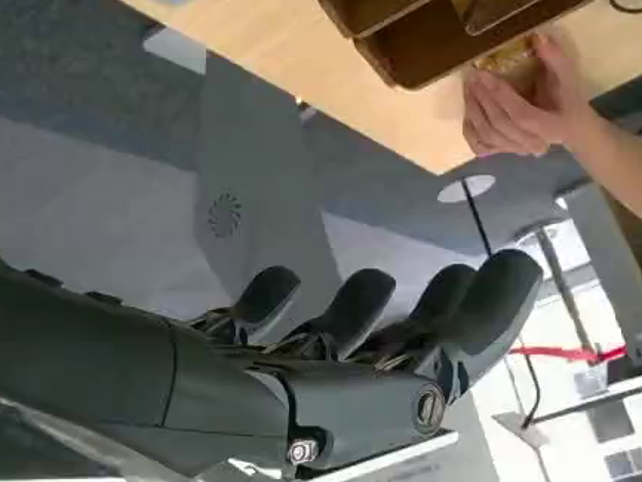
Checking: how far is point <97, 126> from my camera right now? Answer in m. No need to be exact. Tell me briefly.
Roughly 1.8 m.
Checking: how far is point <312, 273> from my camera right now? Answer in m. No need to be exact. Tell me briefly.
Roughly 1.3 m.
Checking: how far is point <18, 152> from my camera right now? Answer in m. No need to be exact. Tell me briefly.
Roughly 1.8 m.
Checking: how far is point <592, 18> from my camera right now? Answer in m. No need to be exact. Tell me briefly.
Roughly 0.5 m.
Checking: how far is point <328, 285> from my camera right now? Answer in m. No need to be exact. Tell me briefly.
Roughly 1.3 m.
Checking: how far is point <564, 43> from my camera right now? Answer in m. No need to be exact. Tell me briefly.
Roughly 0.5 m.
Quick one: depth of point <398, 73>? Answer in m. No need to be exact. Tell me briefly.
Depth: 0.3 m.
